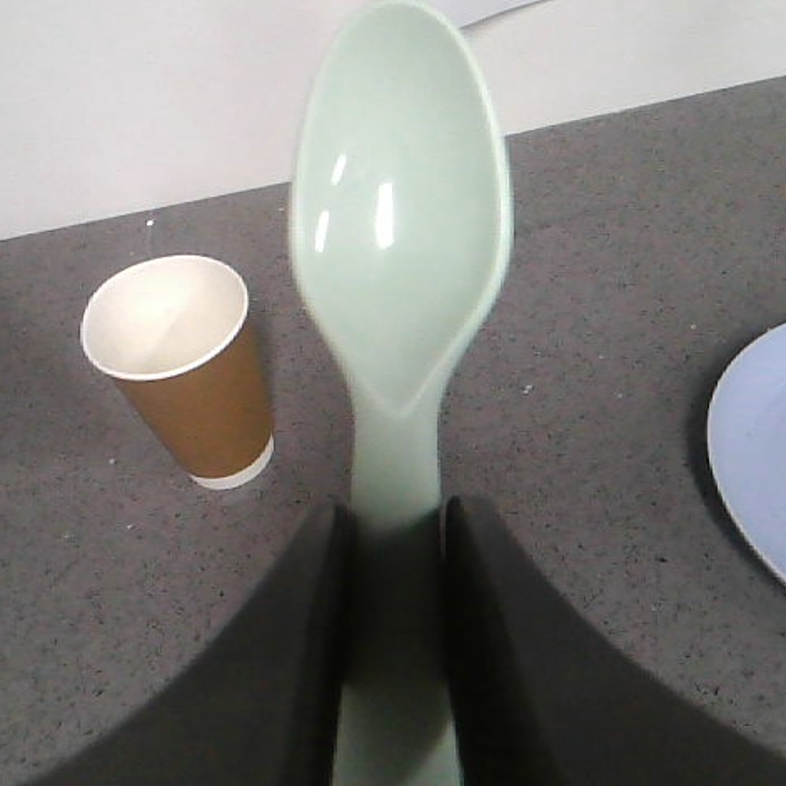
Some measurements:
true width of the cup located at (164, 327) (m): 0.075
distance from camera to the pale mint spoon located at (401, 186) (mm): 157
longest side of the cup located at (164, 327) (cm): 13.5
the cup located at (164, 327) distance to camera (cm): 47.0
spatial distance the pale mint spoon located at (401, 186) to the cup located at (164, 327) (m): 0.340
